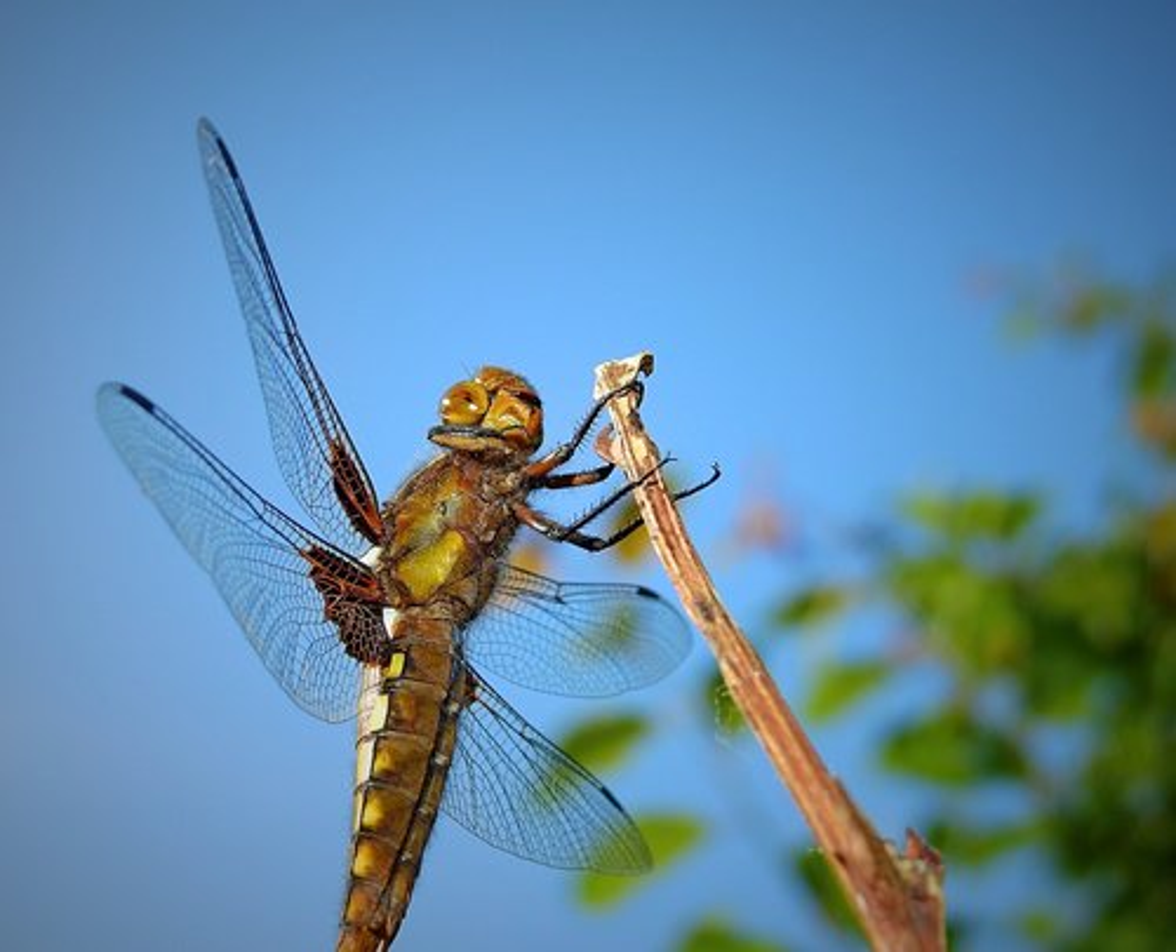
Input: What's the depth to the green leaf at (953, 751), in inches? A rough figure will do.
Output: Close to 12 in.
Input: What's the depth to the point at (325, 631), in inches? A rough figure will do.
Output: Close to 11 in.
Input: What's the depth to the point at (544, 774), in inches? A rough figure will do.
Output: Close to 11 in.
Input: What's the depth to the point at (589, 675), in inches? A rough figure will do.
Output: Close to 11 in.
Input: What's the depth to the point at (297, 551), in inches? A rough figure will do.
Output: Close to 11 in.
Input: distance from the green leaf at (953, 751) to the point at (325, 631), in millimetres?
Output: They're about 123 mm apart.
